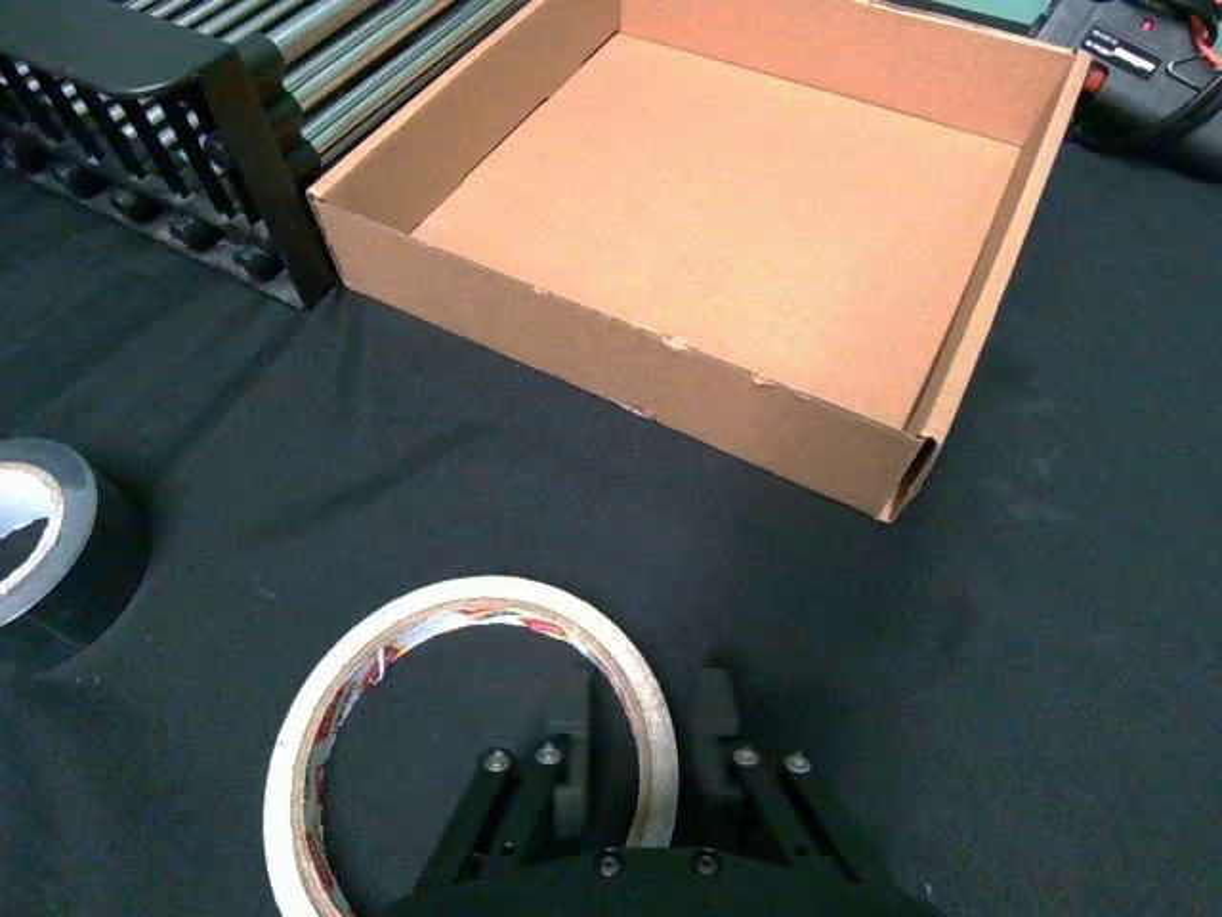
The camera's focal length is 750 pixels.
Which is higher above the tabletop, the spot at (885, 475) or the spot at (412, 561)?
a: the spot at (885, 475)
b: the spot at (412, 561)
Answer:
a: the spot at (885, 475)
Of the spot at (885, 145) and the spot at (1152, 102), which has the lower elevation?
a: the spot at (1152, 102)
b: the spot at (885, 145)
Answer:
b: the spot at (885, 145)
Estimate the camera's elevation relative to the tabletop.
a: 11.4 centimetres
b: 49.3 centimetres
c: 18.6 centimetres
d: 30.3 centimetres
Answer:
c: 18.6 centimetres
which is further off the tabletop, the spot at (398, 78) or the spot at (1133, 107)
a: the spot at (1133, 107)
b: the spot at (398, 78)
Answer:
b: the spot at (398, 78)
